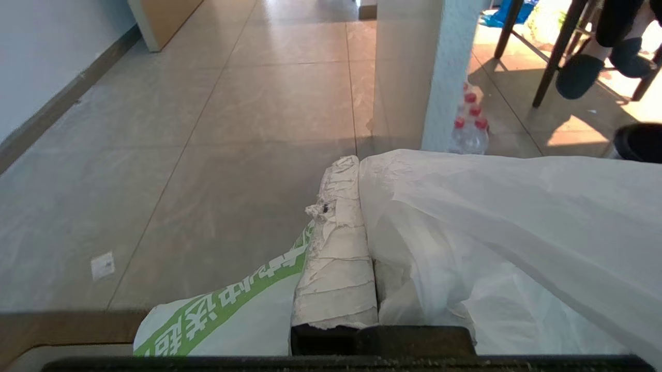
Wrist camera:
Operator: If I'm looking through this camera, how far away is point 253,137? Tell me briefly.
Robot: By my estimate, point 253,137 is 1.217 meters from the camera.
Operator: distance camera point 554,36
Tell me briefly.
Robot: The z-distance from the camera to point 554,36 is 1.615 meters.
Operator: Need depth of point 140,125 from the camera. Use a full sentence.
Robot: Seen from the camera, point 140,125 lies at a depth of 1.311 meters.
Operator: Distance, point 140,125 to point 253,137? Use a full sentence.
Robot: Measured point to point, point 140,125 and point 253,137 are 0.484 meters apart.
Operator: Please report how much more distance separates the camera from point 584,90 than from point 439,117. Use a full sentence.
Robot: Relative to the camera, point 584,90 is deeper than point 439,117 by 0.704 meters.
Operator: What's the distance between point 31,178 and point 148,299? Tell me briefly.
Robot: The Euclidean distance from point 31,178 to point 148,299 measures 0.730 meters.
